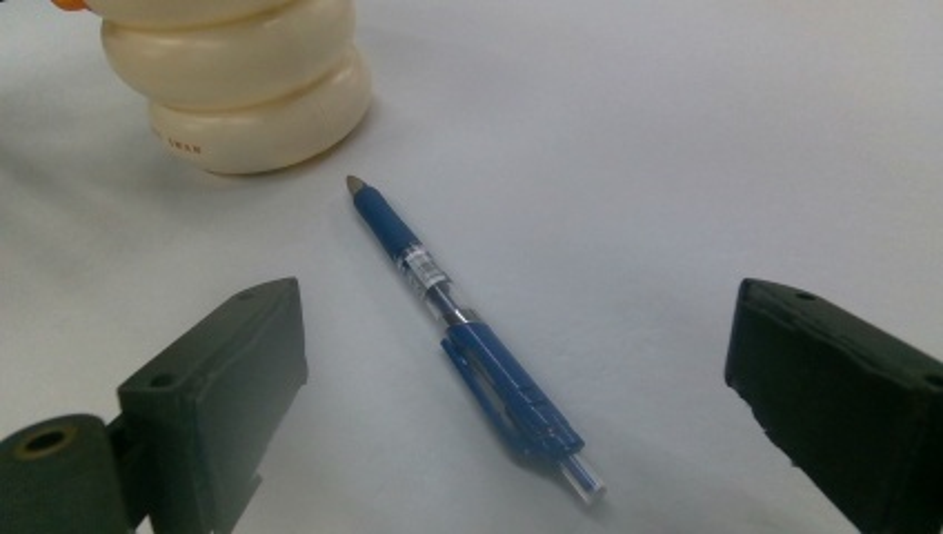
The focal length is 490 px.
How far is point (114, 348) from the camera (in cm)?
15.9
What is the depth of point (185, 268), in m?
0.181
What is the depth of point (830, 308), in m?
0.079
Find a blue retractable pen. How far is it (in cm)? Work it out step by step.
Location: (468, 334)
Endpoints: (449, 356), (487, 325)
Size in pixels = sqrt((487 - 449)^2 + (356 - 325)^2) = 49 px
True size ≈ 1.4 cm
Distance from the camera = focal length * true size / size in pixels = 490 * 1.4 / 49 = 14.0 cm
